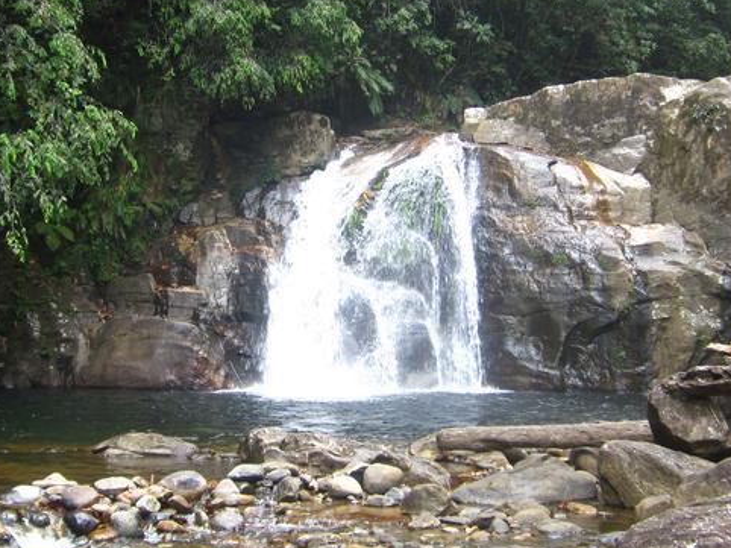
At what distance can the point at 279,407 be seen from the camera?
43.3ft

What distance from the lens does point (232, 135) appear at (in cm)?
1922

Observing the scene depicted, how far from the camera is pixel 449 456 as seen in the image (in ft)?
29.9

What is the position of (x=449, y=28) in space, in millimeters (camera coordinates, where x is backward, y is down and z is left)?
(-23038, -5569, -1890)

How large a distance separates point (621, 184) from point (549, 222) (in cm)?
164

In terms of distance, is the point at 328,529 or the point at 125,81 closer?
the point at 328,529

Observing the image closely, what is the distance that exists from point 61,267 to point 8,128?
346cm

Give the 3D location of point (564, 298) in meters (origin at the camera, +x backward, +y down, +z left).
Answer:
(-15.92, 0.37, -3.06)

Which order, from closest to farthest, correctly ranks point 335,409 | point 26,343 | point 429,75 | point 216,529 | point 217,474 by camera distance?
point 216,529, point 217,474, point 335,409, point 26,343, point 429,75

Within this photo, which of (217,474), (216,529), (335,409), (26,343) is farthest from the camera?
(26,343)

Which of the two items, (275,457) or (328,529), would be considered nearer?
(328,529)

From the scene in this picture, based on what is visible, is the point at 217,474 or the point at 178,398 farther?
the point at 178,398

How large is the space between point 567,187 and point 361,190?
134 inches

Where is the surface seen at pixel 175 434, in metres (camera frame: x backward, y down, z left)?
(-10.70, 1.70, 2.02)

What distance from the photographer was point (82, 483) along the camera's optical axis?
25.5 ft

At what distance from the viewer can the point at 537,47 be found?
23.6 metres

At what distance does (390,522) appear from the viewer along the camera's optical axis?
6.86 m

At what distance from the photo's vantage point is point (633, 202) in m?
17.0

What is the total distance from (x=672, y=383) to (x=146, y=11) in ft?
37.2

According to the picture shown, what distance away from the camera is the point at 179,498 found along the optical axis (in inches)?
278

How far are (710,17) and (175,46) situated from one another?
15.1m

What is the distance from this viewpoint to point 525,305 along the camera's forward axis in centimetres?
1612

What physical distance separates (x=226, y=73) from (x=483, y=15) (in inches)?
377
